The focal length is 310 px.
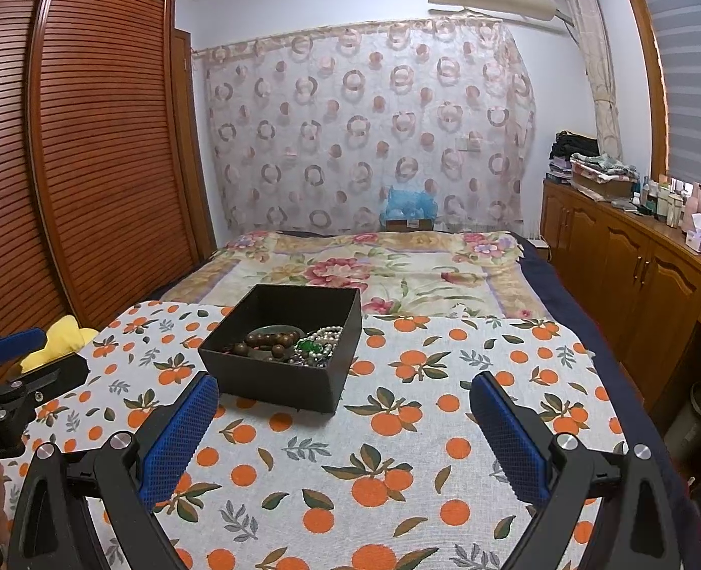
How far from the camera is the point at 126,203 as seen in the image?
900 mm

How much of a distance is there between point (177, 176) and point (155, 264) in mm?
408

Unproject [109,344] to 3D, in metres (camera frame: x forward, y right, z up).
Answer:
(0.359, -0.363, -0.088)

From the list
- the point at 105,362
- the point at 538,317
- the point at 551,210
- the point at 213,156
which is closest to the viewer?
the point at 105,362

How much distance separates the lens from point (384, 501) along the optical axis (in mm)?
180

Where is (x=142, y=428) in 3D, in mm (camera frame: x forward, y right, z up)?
(67, -59, -41)

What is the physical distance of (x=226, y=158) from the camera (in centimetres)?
207.0

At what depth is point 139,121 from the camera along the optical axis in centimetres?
88.5

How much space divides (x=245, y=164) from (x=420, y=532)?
7.697 ft

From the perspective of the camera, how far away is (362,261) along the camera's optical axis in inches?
49.82

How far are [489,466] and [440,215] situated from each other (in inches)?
79.50

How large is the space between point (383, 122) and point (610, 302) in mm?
1718

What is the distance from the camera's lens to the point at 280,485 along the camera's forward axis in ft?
0.638

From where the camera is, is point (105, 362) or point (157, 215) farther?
point (157, 215)

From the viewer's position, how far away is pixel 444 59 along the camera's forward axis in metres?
1.567

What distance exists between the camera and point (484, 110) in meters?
1.669

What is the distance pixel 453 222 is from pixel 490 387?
2105mm

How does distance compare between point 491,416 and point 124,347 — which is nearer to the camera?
point 491,416

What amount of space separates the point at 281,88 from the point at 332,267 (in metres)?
1.452

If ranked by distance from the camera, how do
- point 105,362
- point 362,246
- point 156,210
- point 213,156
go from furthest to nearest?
point 213,156 → point 362,246 → point 156,210 → point 105,362

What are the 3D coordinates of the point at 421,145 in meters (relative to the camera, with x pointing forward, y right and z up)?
(1.890, 0.473, 0.927)

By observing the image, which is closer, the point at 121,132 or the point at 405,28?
the point at 121,132

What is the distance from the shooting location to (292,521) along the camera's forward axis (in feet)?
0.548
